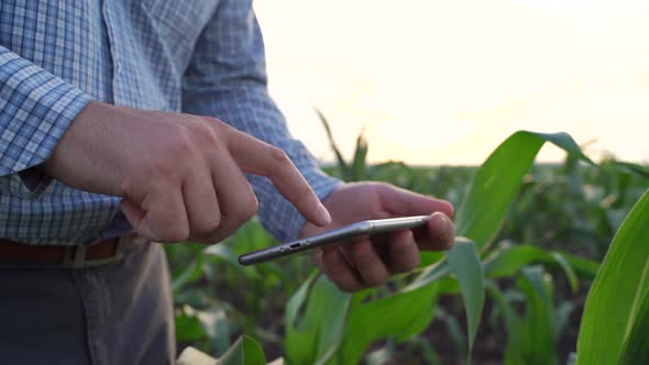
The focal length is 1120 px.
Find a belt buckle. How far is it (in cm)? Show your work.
Location: (80, 256)
Endpoints: (63, 261), (123, 251)
Apparent size = √((123 - 63)² + (261 - 251)²) = 61 px
Real size ≈ 4.8 cm
Depth = focal length × real size / apparent size = 1120 × 4.8 / 61 = 88.1 cm
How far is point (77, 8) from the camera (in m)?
0.847
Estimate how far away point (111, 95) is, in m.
0.885
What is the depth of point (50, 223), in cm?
84.3
